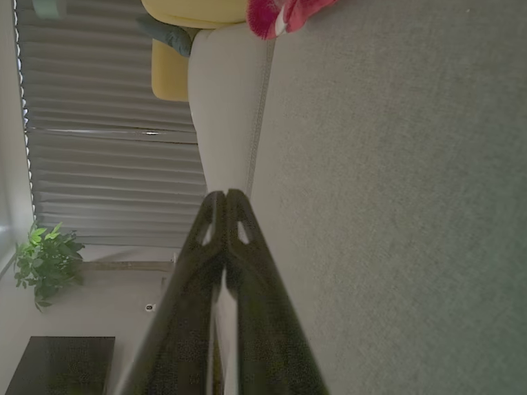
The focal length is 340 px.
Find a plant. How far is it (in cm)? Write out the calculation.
Location: (48, 258)
Edges: (27, 237), (66, 286)
Span in pixels = sqrt((66 - 27)^2 + (286 - 237)^2) = 63 px
Real span ≈ 64.5 cm
Distance = focal length * real span / span in pixels = 340 * 64.5 / 63 = 348.1 cm
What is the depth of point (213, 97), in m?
1.024
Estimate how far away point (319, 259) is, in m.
0.232
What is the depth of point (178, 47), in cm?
238.4
